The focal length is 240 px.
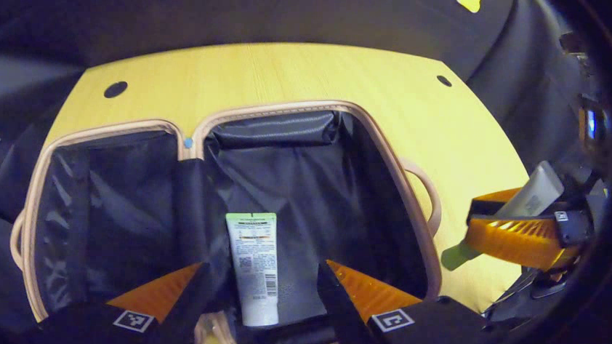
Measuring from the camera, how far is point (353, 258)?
26.4cm

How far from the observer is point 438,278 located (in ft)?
0.631

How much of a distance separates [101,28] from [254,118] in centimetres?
41.4

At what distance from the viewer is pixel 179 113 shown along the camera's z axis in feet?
1.080

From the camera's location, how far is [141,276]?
177mm

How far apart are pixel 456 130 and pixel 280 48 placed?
1.521 feet

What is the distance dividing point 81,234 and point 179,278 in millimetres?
207

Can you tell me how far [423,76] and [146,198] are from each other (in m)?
0.701

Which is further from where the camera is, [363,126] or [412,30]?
[412,30]

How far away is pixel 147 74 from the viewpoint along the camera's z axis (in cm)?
36.1

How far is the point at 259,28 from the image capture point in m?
0.409

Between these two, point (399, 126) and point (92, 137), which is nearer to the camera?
point (92, 137)

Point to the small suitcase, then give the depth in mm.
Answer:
[381,142], 281 mm

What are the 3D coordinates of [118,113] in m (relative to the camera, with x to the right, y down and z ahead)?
(-0.331, -0.117, 0.303)

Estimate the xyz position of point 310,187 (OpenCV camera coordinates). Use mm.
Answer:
(7, 23, 302)

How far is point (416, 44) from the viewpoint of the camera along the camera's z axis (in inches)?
21.22

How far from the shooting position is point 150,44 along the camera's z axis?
1.156 ft

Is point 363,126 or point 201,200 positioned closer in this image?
point 201,200
